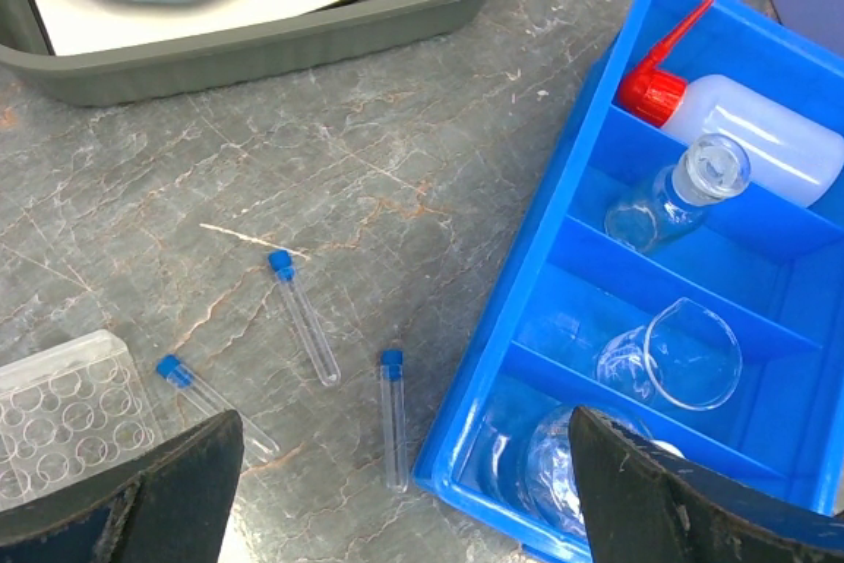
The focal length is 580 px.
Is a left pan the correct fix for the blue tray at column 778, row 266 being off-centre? No.
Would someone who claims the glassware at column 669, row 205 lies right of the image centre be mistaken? No.
